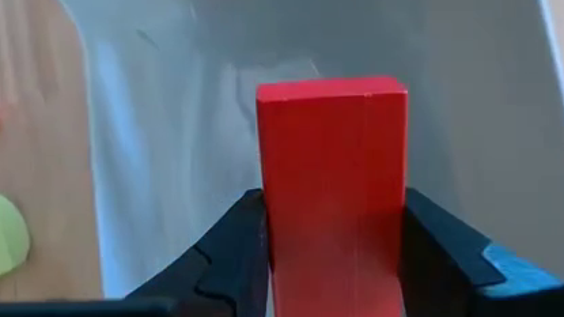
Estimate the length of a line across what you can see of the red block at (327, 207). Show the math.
Real size ≈ 2.9 cm
Opposite edges: (267, 210), (405, 204)
Size in the image = sqrt((405 - 267)^2 + (210 - 204)^2) = 138 px
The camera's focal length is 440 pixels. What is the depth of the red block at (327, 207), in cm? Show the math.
Depth = focal length * real size / size in the image = 440 * 2.9 / 138 = 9.2 cm
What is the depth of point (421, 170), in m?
0.186
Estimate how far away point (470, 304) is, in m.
0.062
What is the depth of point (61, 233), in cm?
19.9
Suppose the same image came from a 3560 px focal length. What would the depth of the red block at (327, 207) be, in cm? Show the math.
Depth = focal length * real size / size in the image = 3560 * 2.9 / 138 = 74.8 cm
